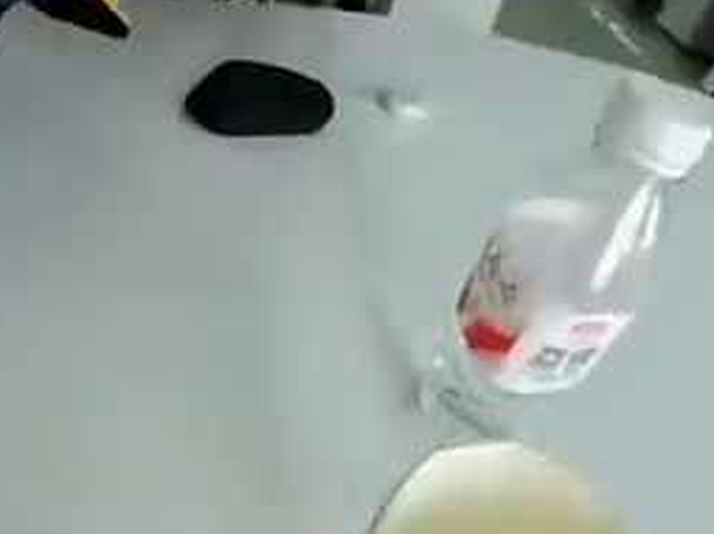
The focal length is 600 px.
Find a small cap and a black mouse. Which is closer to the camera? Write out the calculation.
Small cap: at (650, 127), depth ~ 14.1 cm
Black mouse: at (245, 96), depth ~ 36.9 cm
Comparison: 14.1 < 36.9
Closer to the camera: small cap
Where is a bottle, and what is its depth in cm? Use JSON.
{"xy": [557, 288], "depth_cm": 17.4}
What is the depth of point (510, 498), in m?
0.115
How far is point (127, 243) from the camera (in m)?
0.301
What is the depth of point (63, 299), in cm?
27.0
